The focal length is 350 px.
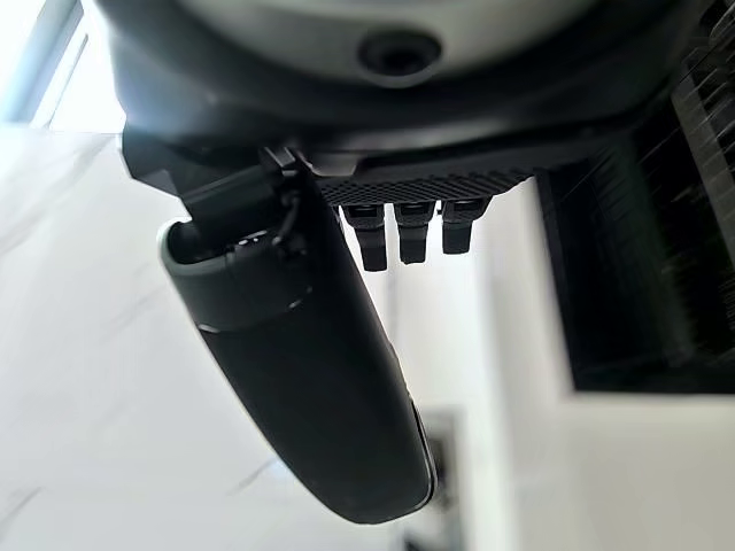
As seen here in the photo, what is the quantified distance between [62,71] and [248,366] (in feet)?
5.247

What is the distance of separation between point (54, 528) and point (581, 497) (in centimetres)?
84.2

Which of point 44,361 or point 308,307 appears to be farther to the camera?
point 44,361

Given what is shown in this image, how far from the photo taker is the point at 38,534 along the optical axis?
0.595m

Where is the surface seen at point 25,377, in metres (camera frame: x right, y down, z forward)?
(-0.666, 0.175, 0.676)

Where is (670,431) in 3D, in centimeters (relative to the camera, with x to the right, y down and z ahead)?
(20.1, 9.5, 22.8)

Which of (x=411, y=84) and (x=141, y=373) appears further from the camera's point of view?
(x=141, y=373)

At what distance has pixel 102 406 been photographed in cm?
66.6

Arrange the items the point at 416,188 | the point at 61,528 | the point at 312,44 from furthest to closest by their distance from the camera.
the point at 61,528 > the point at 416,188 > the point at 312,44

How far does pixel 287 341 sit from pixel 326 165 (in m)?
0.032

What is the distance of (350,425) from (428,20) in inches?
2.69

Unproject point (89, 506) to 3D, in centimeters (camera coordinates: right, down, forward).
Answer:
(-49.3, 39.1, 61.4)

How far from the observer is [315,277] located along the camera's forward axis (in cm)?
6.1

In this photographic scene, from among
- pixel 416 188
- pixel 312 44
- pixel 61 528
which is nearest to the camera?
pixel 312 44

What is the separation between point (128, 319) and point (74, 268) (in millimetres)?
179

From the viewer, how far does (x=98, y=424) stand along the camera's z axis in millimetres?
656

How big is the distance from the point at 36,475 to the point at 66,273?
396 mm

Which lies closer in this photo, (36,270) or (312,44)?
(312,44)

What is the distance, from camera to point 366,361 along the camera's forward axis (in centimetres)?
6.9

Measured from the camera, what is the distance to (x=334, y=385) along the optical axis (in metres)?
0.068

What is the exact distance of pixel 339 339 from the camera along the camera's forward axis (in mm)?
65

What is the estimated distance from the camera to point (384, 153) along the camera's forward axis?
5.8 centimetres

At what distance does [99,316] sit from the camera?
721 mm
